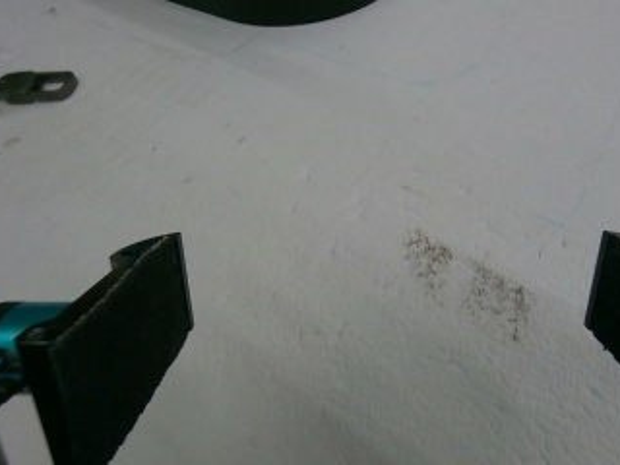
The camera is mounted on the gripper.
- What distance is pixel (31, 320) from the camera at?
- About 7.4 cm.
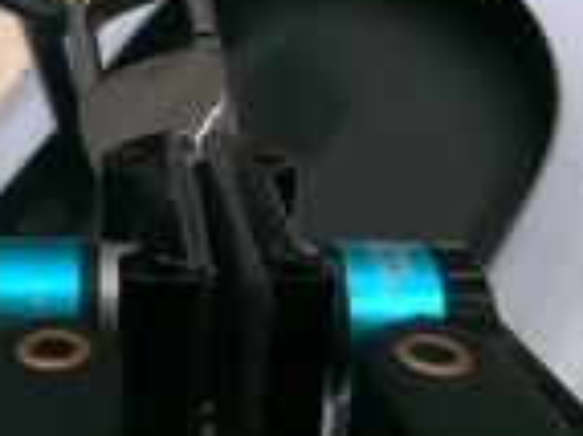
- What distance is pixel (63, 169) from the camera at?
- About 32.9 cm.
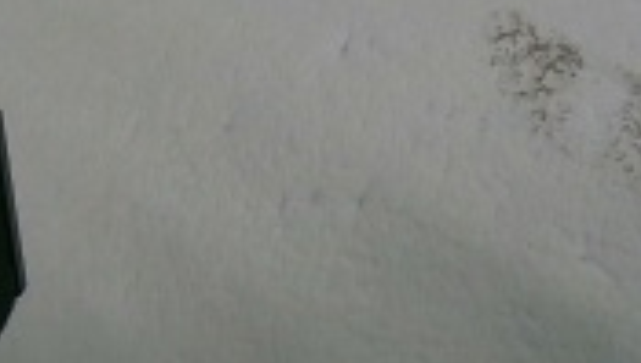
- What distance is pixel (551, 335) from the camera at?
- About 12.5 cm.
